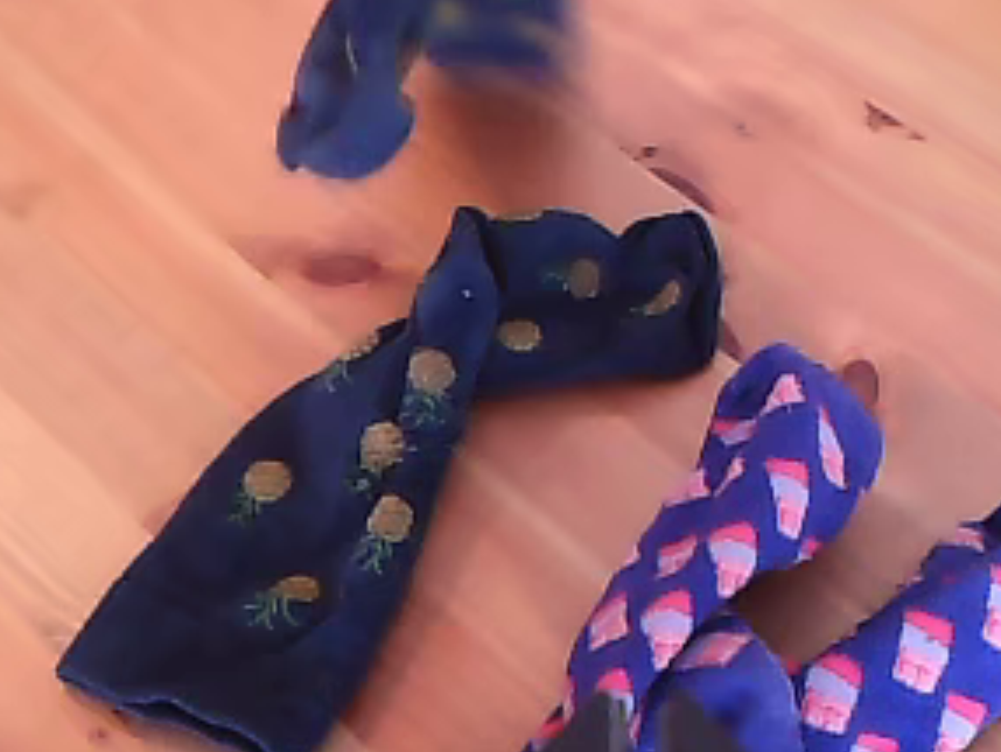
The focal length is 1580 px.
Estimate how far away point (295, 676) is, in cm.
45.3
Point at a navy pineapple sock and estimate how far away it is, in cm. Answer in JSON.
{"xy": [246, 627], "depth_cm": 46.0}
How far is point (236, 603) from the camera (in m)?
0.463
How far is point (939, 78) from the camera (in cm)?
64.5
